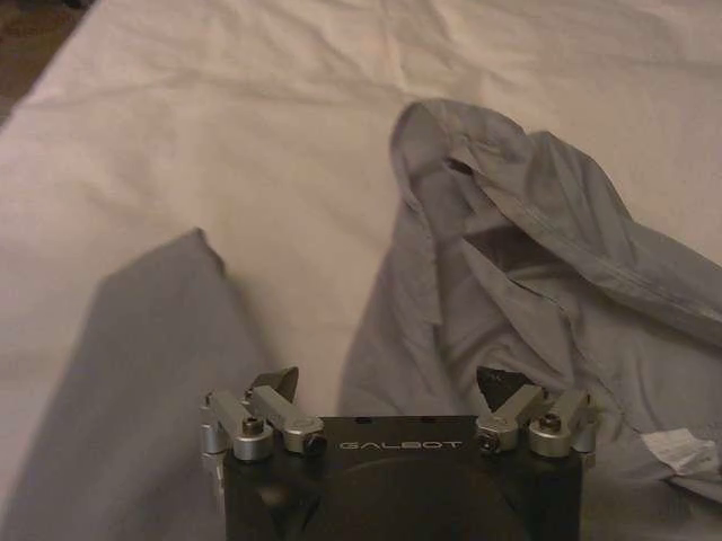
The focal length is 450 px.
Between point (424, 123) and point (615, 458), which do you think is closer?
point (615, 458)

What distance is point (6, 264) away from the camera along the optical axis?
1.052 ft

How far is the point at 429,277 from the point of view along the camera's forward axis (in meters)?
0.30

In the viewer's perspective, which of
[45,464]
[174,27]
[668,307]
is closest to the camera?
[45,464]

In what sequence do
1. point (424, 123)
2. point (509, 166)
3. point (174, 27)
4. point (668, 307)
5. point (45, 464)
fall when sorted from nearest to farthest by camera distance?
point (45, 464) → point (668, 307) → point (509, 166) → point (424, 123) → point (174, 27)

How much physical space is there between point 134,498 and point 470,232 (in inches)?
9.57

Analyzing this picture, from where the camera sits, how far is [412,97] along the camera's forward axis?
1.451 feet

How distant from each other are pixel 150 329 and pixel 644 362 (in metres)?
0.29

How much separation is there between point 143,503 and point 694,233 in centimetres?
41.3

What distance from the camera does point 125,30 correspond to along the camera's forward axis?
1.854 feet

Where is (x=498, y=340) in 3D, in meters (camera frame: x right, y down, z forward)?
(0.082, 0.040, 0.271)

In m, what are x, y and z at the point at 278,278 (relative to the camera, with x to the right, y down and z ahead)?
(-0.060, 0.002, 0.315)

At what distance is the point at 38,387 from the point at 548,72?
0.53 meters

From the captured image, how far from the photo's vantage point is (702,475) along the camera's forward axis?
211mm

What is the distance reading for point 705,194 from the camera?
1.209 ft

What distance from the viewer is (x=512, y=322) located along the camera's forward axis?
0.27m

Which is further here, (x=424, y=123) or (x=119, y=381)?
(x=424, y=123)

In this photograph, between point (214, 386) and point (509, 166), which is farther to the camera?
point (509, 166)

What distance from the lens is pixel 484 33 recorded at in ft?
1.79

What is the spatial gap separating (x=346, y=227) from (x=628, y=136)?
0.28m

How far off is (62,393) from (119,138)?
27.0cm

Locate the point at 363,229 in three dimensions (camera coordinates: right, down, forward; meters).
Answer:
(0.000, -0.035, 0.339)

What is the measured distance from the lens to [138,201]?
1.173 ft
